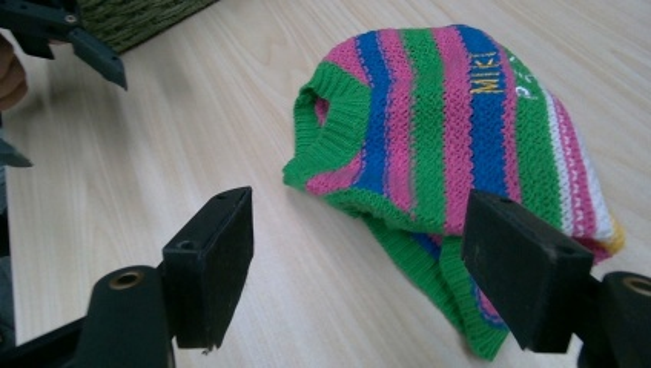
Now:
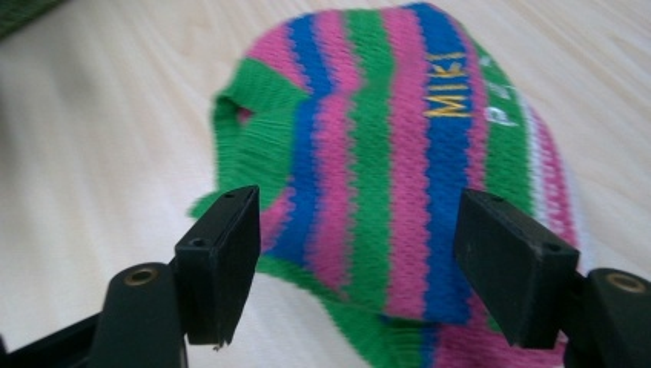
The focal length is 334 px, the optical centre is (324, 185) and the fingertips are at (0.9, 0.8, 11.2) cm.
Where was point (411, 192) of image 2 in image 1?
[458, 149]
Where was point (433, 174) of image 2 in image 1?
[476, 134]
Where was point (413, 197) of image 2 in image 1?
[460, 152]
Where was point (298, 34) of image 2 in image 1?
[365, 45]
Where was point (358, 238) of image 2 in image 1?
[419, 183]
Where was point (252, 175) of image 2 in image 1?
[335, 140]
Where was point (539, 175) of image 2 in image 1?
[557, 131]
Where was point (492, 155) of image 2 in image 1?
[520, 118]
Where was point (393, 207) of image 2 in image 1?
[445, 161]
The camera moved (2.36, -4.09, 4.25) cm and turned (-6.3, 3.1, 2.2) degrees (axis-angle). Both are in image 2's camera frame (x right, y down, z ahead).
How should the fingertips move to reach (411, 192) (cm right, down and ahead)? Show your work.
Match in image 1: (458, 149)
Lens distortion: small
With the camera's turn undone = (458, 149) rotated by (6.3, -3.1, -2.2) degrees = (438, 108)
Disparity in y = 108 - 192 = -84 px
Pixels from centre = 108 - 185 = -77 px
Depth = (focal length × move down - pixels from centre × move ahead) / disparity = (334 × (-4.09) - (-77) × 4.25) / (-84) = (-1366.06 - (-327.25)) / (-84) = -1038.81 / (-84) = 12.4 cm
Right of the camera = (x - centre x) × depth / focal length = (411 - 324) × 12.4 / 334 = 3.2 cm
Down from the camera = (y - centre y) × depth / focal length = (192 - 185) × 12.4 / 334 = 0.3 cm
From the fingertips = (right, down, depth) - fingertips = (3.2, 0.3, 12.4) - (0.9, 0.8, 11.2) = (2.3, -0.5, 1.2) cm
If I closed now, would that point be between the fingertips? maybe
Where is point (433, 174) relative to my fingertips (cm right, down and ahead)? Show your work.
Match in image 1: (476, 134)
Lens distortion: small
With the camera's turn undone = (476, 134) rotated by (6.3, -3.1, -2.2) degrees = (455, 92)
Disparity in y = 92 - 174 = -82 px
Pixels from centre = 92 - 185 = -93 px
Depth = (focal length × move down - pixels from centre × move ahead) / disparity = (334 × (-4.09) - (-93) × 4.25) / (-82) = (-1366.06 - (-395.25)) / (-82) = -970.81 / (-82) = 11.8 cm
Right of the camera = (x - centre x) × depth / focal length = (433 - 324) × 11.8 / 334 = 3.9 cm
Down from the camera = (y - centre y) × depth / focal length = (174 - 185) × 11.8 / 334 = -0.4 cm
From the fingertips = (right, down, depth) - fingertips = (3.9, -0.4, 11.8) - (0.9, 0.8, 11.2) = (3.0, -1.2, 0.6) cm
If I closed now, would that point be between the fingertips? maybe
